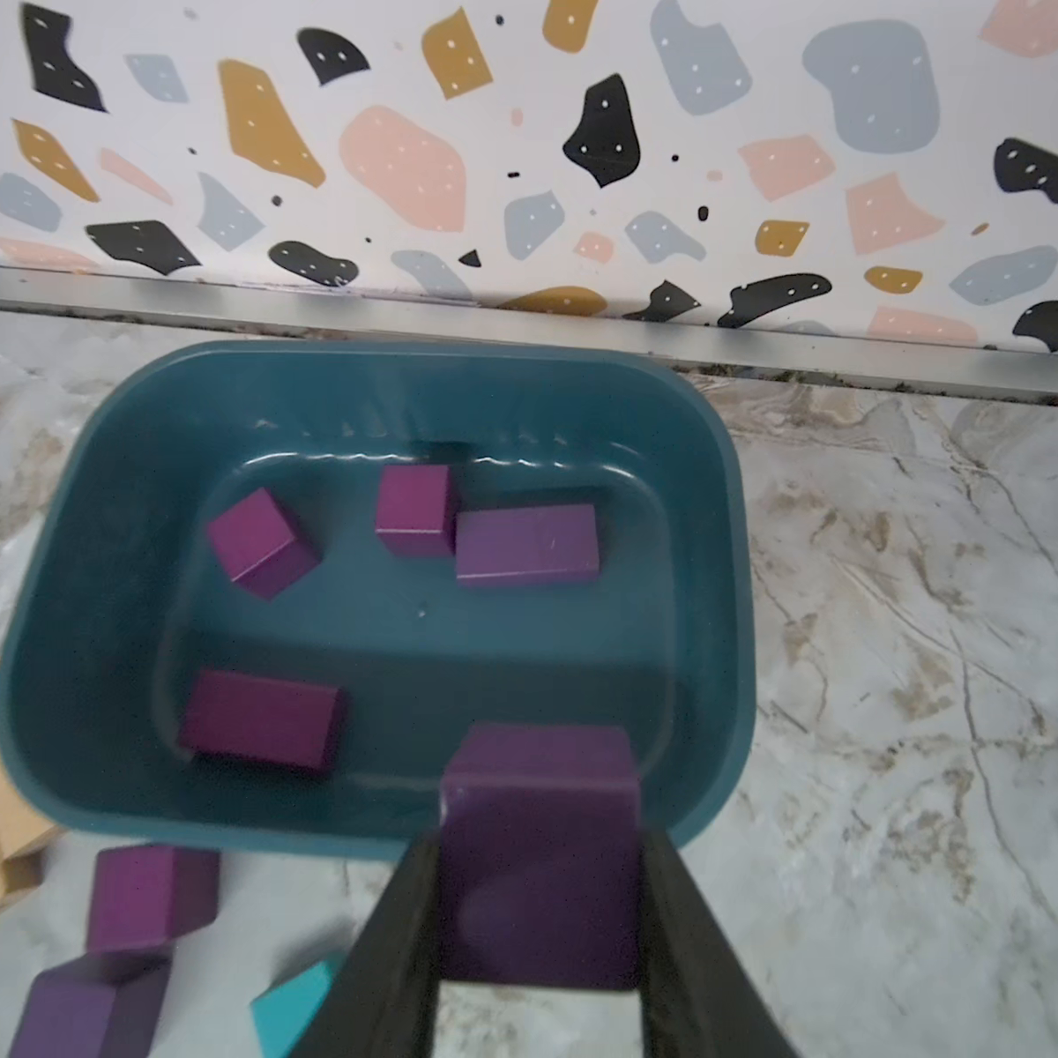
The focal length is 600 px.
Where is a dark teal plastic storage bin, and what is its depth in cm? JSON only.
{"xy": [73, 550], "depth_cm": 21.6}
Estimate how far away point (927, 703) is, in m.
0.241
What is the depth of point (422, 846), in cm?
8.8
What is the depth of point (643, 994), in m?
0.084
